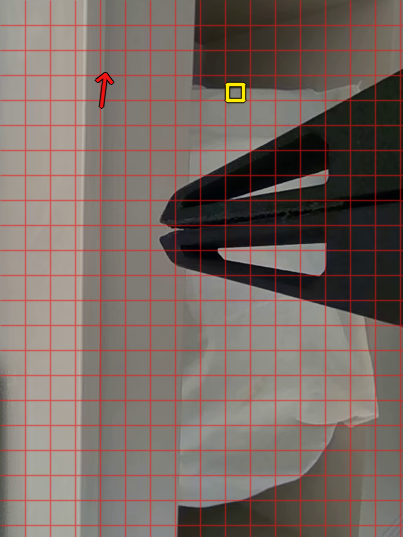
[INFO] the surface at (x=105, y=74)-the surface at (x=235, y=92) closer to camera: the surface at (x=105, y=74)
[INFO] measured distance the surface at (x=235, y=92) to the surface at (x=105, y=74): 34 cm
